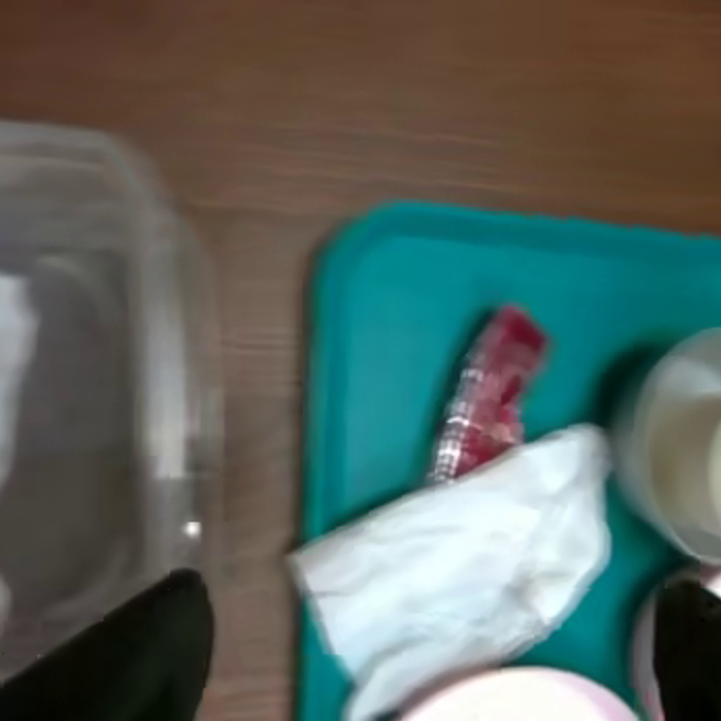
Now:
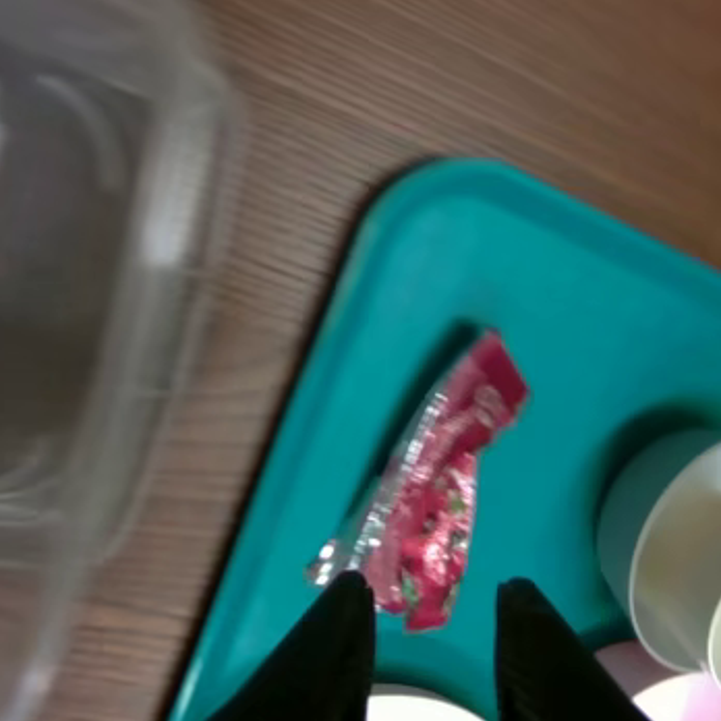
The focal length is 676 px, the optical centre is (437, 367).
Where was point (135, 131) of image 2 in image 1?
[120, 276]
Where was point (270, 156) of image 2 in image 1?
[227, 261]
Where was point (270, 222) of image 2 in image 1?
[245, 311]
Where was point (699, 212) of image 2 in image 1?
[585, 187]
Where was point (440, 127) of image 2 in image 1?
[350, 194]
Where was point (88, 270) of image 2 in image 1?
[115, 394]
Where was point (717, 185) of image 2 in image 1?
[591, 161]
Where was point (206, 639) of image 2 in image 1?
[309, 678]
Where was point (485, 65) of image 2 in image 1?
[368, 137]
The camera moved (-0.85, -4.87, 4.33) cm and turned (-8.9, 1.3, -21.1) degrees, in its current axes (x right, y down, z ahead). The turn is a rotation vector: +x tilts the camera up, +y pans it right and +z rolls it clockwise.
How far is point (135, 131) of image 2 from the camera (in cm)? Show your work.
Same point in image 1: (120, 276)
Lens distortion: small
Without the rotation = (120, 276) rotated by (8.9, -1.3, 21.1) degrees = (163, 47)
Disparity in y = 47 - 131 = -84 px
Pixels from centre = 47 - 367 = -320 px
Depth = (focal length × move down - pixels from centre × move ahead) / disparity = (676 × (-4.87) - (-320) × 4.33) / (-84) = (-3292.12 - (-1385.6)) / (-84) = -1906.52 / (-84) = 22.7 cm
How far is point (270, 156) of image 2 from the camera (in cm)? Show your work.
Same point in image 1: (227, 261)
Lens distortion: small
Without the rotation = (227, 261) rotated by (8.9, -1.3, 21.1) degrees = (275, 75)
Disparity in y = 75 - 156 = -81 px
Pixels from centre = 75 - 367 = -292 px
Depth = (focal length × move down - pixels from centre × move ahead) / disparity = (676 × (-4.87) - (-292) × 4.33) / (-81) = (-3292.12 - (-1264.36)) / (-81) = -2027.76 / (-81) = 25.0 cm
